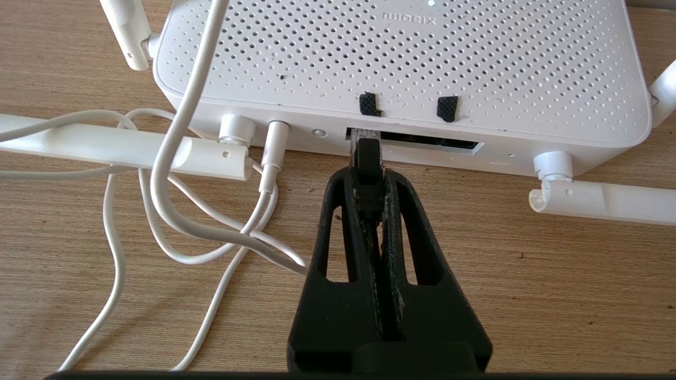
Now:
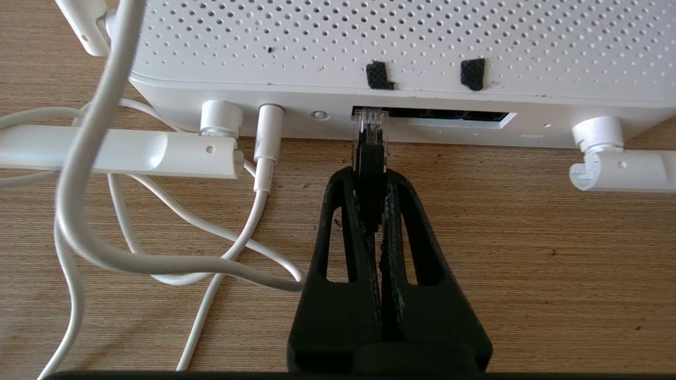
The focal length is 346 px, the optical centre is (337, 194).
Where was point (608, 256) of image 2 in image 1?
[568, 261]
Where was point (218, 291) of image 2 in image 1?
[233, 276]
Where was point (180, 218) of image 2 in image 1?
[202, 213]
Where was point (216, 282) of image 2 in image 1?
[232, 268]
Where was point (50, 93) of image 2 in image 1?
[97, 102]
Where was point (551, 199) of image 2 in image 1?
[522, 211]
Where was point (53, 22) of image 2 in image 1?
[102, 42]
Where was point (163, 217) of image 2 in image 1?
[188, 212]
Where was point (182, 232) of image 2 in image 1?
[204, 225]
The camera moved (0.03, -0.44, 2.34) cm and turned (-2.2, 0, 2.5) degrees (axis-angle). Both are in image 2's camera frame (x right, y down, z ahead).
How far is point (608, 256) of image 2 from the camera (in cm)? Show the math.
In image 1: (568, 261)
Lens distortion: small
Corrected for the turn = (568, 261) rotated by (2.2, 0, -2.5) degrees = (569, 237)
Shift in x = 569 - 608 = -39 px
Pixels from centre = 569 - 337 = 232 px
Depth = (focal length · move right - pixels from centre · move ahead) / shift = (346 · 0.03 - 232 · 2.34) / (-39) = (10.38 - 542.88) / (-39) = -532.5 / (-39) = 13.7 cm
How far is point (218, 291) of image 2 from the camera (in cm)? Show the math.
In image 1: (233, 276)
Lens distortion: small
Corrected for the turn = (233, 276) rotated by (2.2, 0, -2.5) degrees = (237, 266)
Shift in y = 266 - 291 = -25 px
Pixels from centre = 266 - 194 = 72 px
Depth = (focal length · move down - pixels from centre · move ahead) / shift = (346 · (-0.44) - 72 · 2.34) / (-25) = (-152.24 - 168.48) / (-25) = -320.72 / (-25) = 12.8 cm
